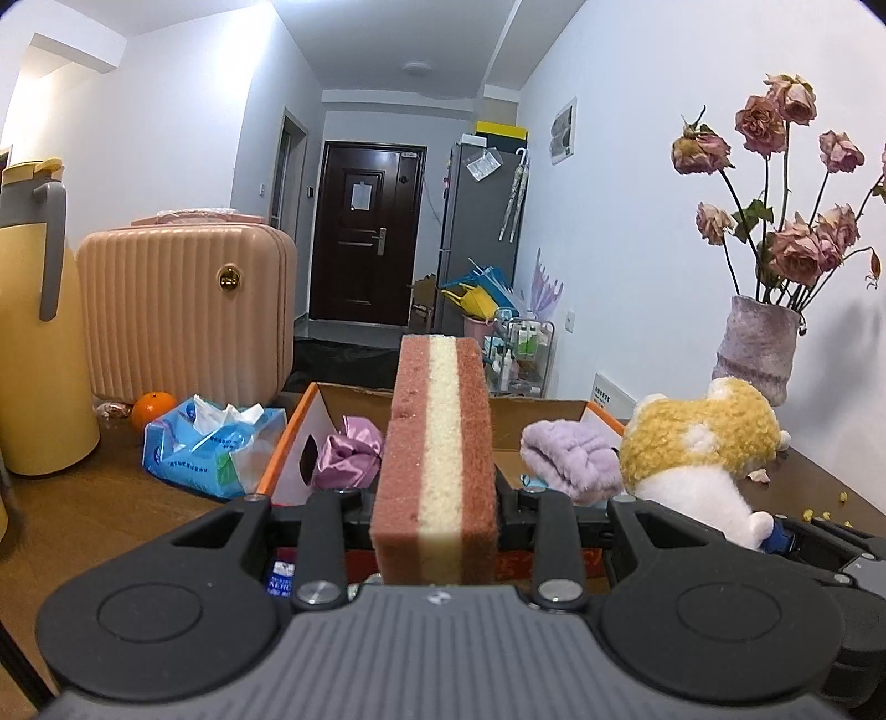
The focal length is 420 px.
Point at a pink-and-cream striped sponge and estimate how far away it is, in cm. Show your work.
Location: (437, 443)
Opposite edges: (382, 460), (494, 460)
Size in the image = 494 - 382 = 112 px
Physical size ≈ 3.0 cm
Distance = focal length · physical size / size in the image = 420 · 3.0 / 112 = 11.2 cm
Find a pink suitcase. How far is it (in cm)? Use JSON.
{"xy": [183, 309], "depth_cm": 40.9}
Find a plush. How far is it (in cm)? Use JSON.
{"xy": [698, 443], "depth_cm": 17.5}
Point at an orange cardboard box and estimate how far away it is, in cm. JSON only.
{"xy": [288, 443], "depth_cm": 31.0}
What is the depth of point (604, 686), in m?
0.04
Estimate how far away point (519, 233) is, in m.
2.93
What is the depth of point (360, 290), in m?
4.73
